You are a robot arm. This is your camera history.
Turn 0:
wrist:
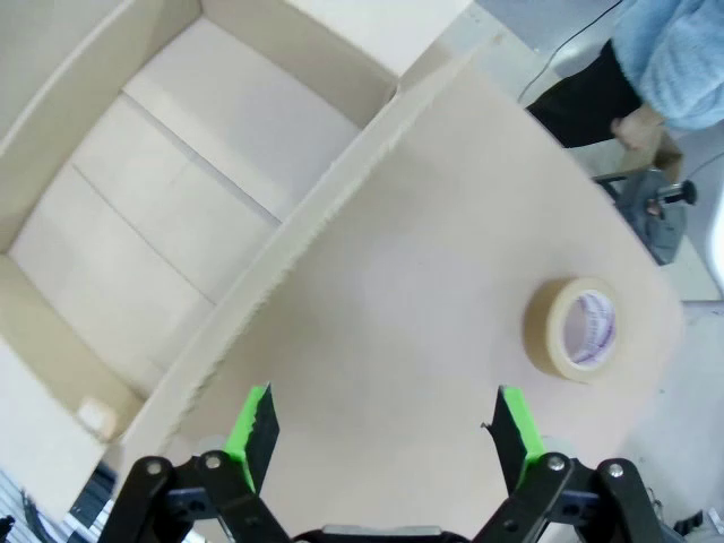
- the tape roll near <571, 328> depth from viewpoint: 41.9 centimetres
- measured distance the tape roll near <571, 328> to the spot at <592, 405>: 10.6 centimetres
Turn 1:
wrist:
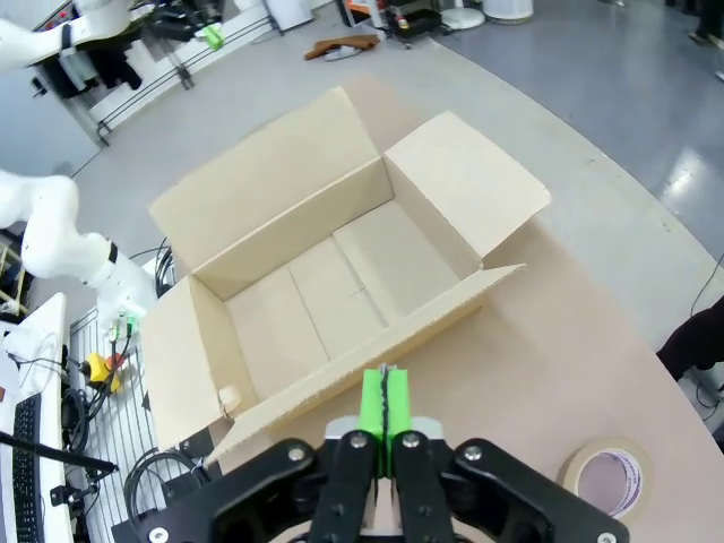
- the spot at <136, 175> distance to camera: 275.3 centimetres
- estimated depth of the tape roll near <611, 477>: 37.9 centimetres
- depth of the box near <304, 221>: 62.3 centimetres
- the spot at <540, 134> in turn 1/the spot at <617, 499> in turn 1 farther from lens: the spot at <540, 134> in turn 1
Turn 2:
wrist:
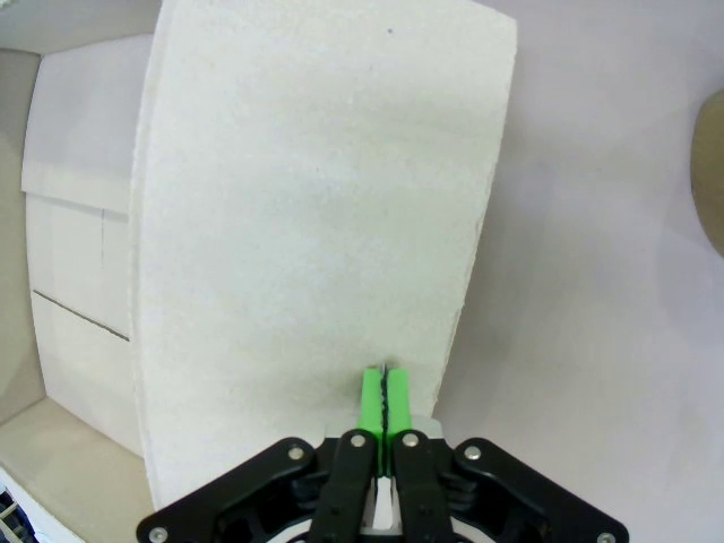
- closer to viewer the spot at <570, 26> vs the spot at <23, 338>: the spot at <570, 26>
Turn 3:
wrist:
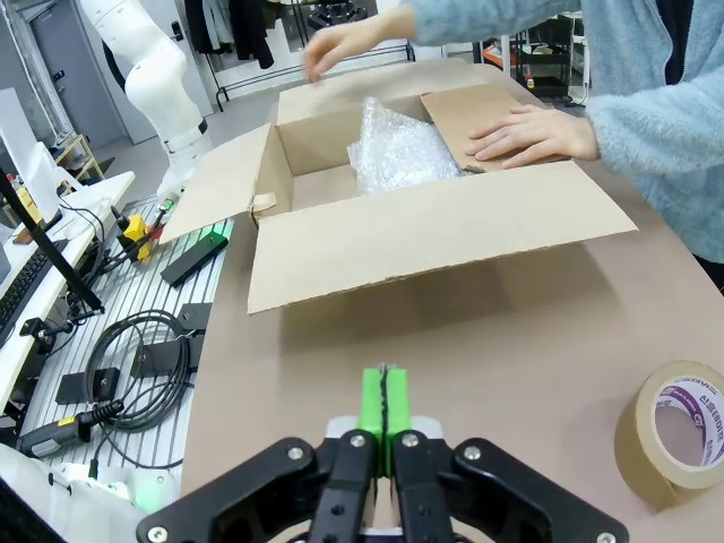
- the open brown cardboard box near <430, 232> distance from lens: 33.3 centimetres
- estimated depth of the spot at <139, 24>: 60.4 centimetres
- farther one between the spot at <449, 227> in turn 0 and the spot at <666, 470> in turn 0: the spot at <666, 470> in turn 0
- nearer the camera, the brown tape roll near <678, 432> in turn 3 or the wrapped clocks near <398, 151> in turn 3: the brown tape roll
